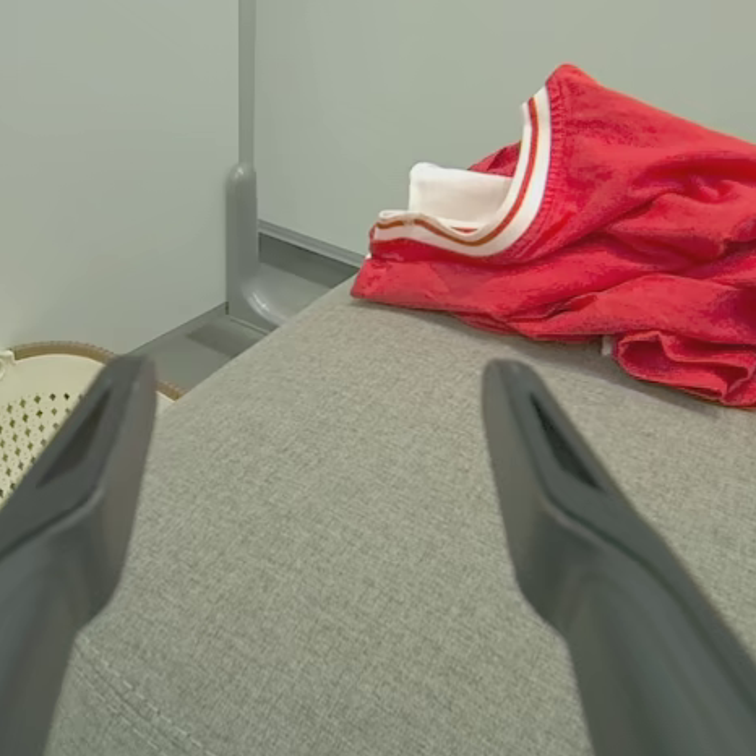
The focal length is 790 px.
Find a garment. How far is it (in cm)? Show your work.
Position in the image: (644, 234)
Opposite edges: (627, 370), (699, 126)
Span in the image = √((699 − 627)² + (370 − 126)²) = 254 px
True span ≈ 11.7 cm
Distance from the camera = focal length × true span / span in the image = 790 × 11.7 / 254 = 36.4 cm
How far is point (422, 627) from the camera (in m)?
0.253
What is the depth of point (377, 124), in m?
0.994
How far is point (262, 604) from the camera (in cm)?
26.3
